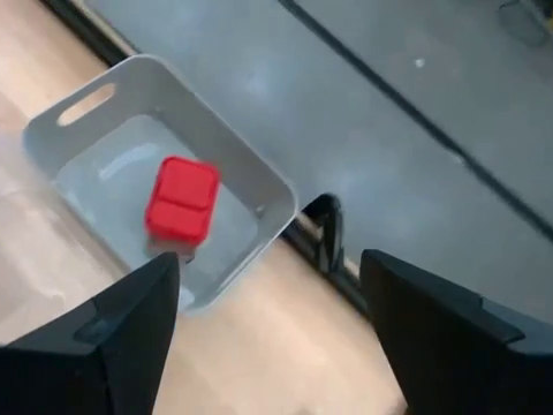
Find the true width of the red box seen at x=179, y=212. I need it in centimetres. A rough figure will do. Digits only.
5
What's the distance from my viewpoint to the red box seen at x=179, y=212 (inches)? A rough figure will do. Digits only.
11
